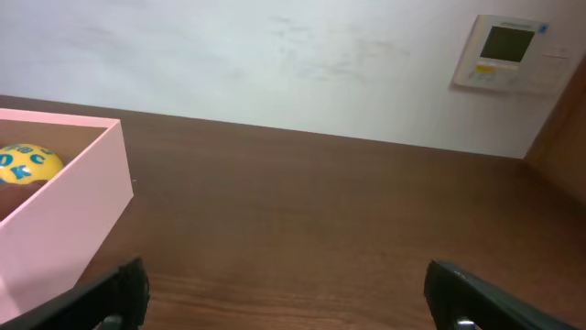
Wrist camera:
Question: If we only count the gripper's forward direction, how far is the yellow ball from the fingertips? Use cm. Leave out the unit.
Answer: 18.8

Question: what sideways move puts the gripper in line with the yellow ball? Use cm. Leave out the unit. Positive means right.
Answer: -25.5

